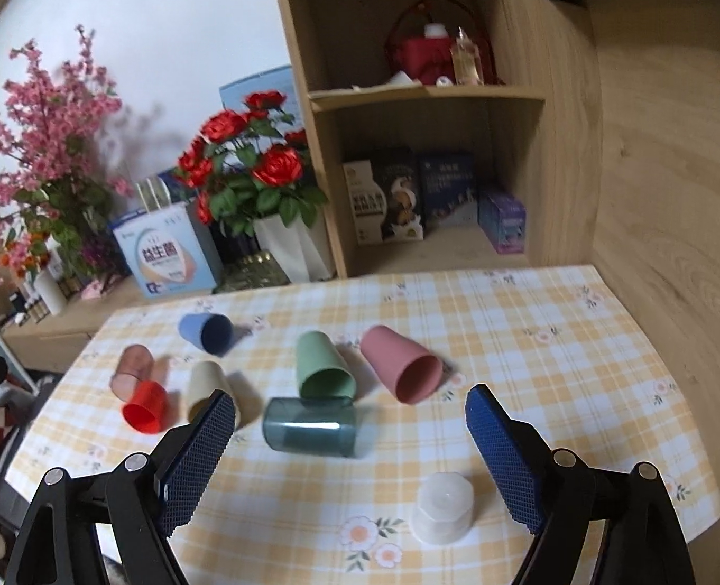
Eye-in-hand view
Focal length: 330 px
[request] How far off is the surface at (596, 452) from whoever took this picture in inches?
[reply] approximately 10.7 in
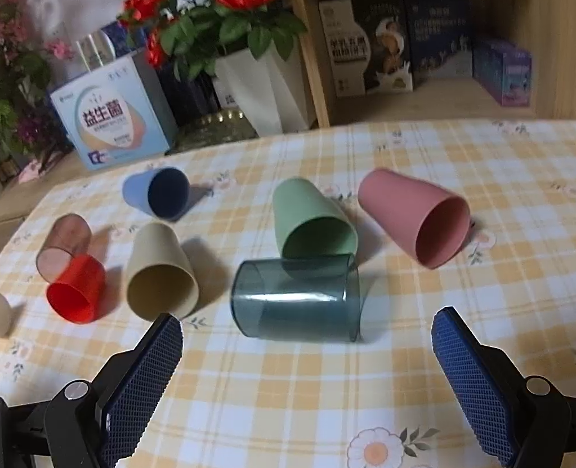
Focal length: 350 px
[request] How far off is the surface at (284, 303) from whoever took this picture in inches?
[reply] approximately 9.9 in
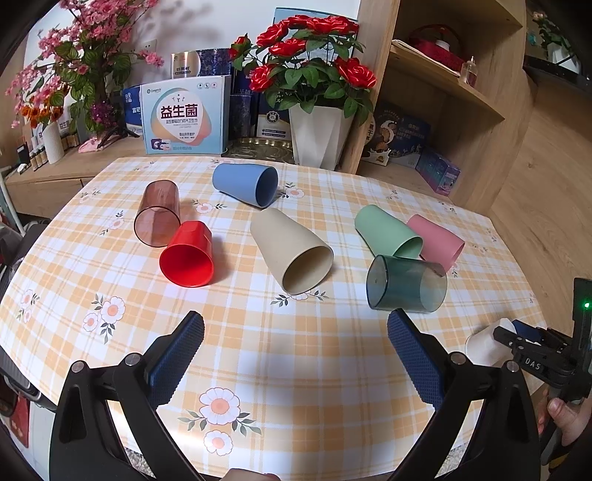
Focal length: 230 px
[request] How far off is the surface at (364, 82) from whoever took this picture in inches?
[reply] approximately 13.4 in
